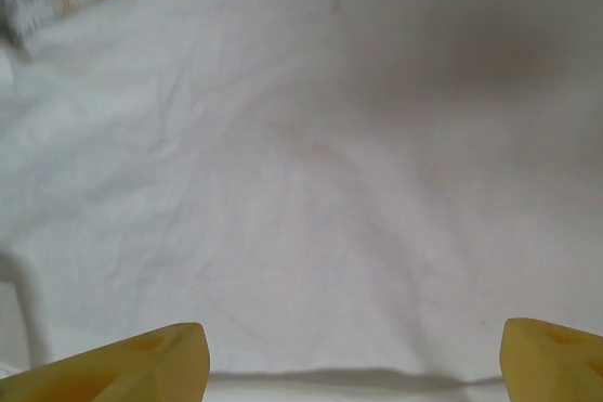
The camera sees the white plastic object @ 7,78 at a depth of 9.5 inches.
